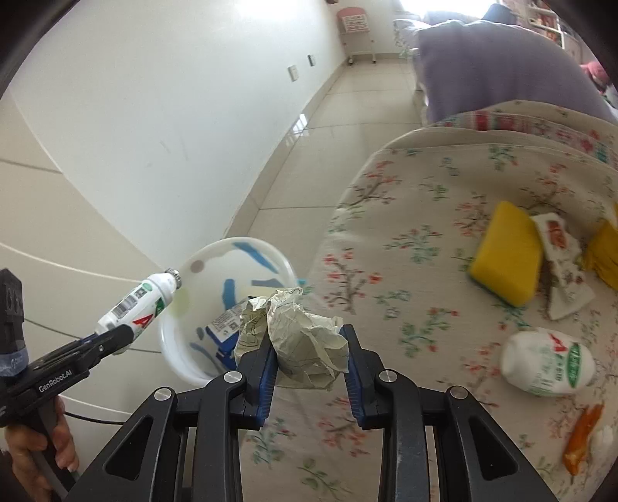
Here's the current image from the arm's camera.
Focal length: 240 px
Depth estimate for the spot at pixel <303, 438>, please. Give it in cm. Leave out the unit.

15

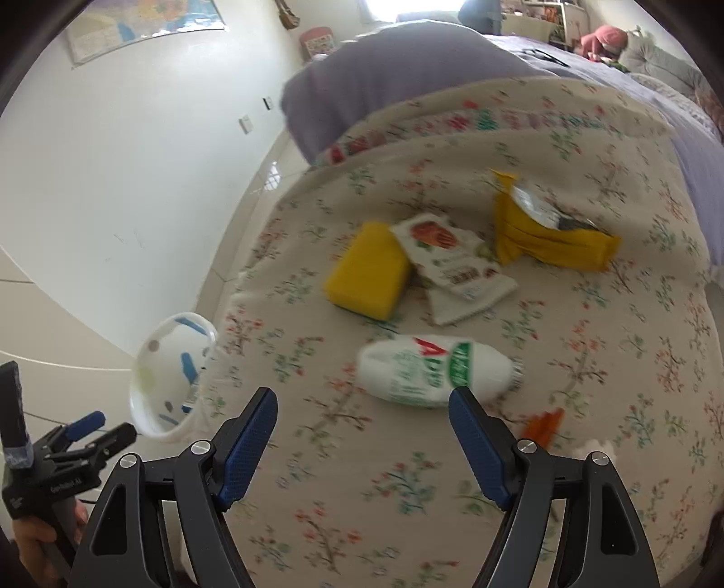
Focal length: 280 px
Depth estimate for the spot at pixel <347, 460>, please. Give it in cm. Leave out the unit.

19

